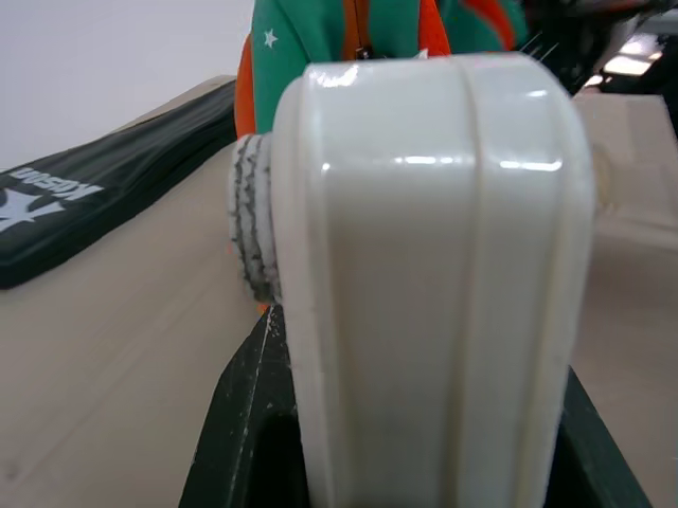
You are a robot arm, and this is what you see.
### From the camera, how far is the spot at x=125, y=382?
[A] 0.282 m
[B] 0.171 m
[A]

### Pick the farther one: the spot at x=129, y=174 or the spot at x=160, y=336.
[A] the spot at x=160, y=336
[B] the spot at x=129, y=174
[B]

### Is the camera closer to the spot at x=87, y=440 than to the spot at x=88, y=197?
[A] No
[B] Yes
[B]

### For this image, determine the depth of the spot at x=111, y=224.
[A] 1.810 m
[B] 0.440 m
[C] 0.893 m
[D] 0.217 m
[B]

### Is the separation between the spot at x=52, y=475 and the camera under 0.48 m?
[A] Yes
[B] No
[A]

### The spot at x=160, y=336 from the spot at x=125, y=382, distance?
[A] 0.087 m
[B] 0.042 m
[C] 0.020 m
[B]

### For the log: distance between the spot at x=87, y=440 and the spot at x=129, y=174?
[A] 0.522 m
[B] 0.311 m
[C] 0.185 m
[B]

